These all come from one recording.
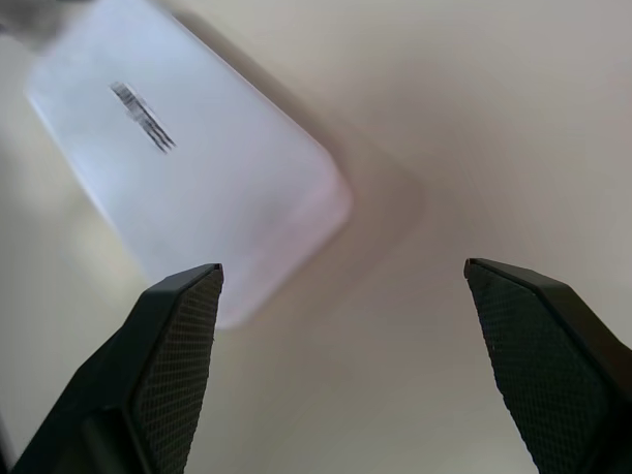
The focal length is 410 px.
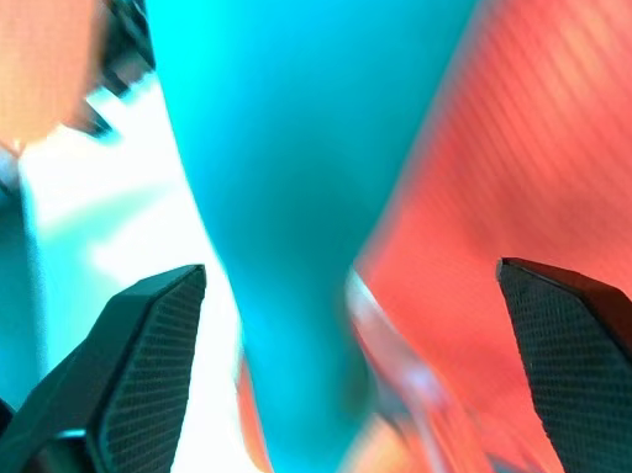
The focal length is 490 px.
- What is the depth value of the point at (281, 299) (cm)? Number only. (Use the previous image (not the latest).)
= 16.2
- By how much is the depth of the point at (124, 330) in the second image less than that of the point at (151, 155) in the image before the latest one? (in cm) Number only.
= 10.7
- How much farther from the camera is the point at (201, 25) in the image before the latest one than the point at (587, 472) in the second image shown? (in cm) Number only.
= 15.1
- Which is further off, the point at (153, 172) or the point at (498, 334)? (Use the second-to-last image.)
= point at (153, 172)
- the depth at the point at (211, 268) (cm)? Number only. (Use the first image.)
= 9.6
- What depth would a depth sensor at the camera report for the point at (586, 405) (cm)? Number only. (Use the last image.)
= 7.4
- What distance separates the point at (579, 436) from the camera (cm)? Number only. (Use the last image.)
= 7.7
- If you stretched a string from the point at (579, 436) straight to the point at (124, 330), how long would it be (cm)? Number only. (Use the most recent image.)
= 7.2
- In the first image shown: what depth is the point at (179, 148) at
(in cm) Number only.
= 17.4
